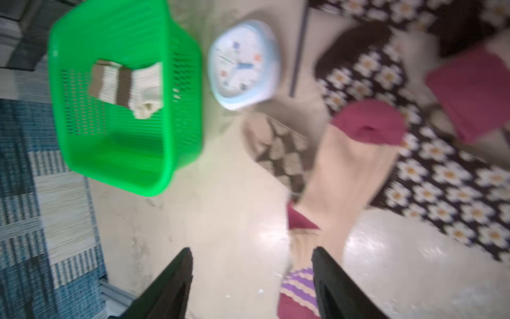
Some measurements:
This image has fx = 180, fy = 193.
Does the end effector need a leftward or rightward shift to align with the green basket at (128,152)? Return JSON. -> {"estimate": "left"}
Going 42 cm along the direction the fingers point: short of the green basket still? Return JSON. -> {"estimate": false}
